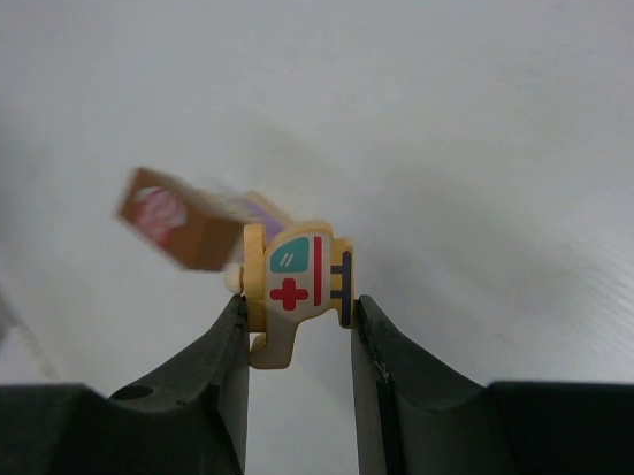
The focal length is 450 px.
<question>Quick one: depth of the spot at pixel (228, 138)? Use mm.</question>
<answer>334 mm from the camera.</answer>
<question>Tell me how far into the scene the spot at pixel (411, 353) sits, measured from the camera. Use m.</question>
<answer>Estimated at 0.096 m.</answer>
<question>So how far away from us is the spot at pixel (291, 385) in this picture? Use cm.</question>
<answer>Roughly 28.8 cm from the viewpoint.</answer>
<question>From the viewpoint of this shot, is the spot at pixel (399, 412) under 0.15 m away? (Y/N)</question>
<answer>Y</answer>
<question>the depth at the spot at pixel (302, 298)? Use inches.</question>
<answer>Looks like 5.3 in.</answer>
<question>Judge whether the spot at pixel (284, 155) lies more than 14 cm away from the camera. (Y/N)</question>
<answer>Y</answer>
